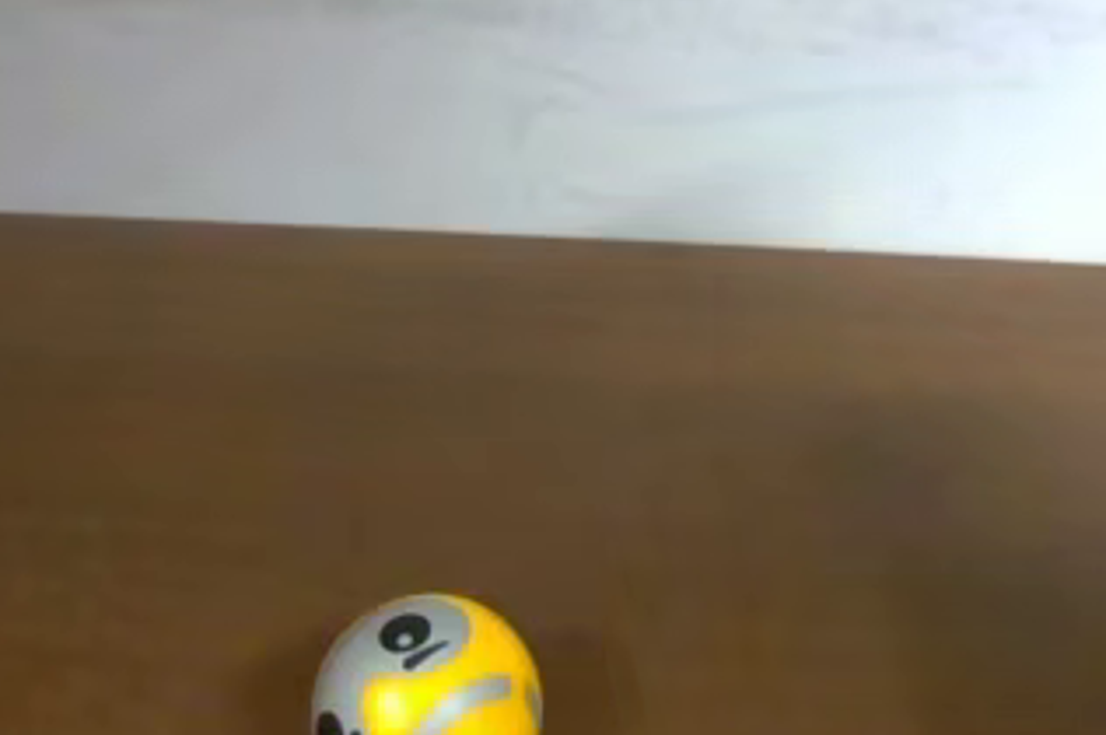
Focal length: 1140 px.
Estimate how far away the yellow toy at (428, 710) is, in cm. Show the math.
Physical size ≈ 5.7 cm
Opposite edges: (313, 710), (540, 710)
Apparent size = 540 - 313 = 227 px
Distance from the camera = focal length * physical size / apparent size = 1140 * 5.7 / 227 = 28.6 cm
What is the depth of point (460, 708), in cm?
27.6
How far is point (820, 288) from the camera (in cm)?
57.7
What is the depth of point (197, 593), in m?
0.373
